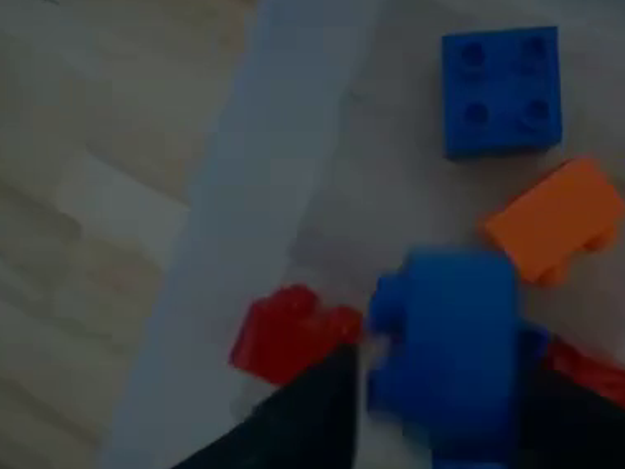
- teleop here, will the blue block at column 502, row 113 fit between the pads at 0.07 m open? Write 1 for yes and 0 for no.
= 1
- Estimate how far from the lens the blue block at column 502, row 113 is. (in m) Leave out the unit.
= 0.143
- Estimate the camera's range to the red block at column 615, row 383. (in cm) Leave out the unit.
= 13.6
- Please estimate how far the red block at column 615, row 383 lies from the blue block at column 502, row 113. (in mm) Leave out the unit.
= 76
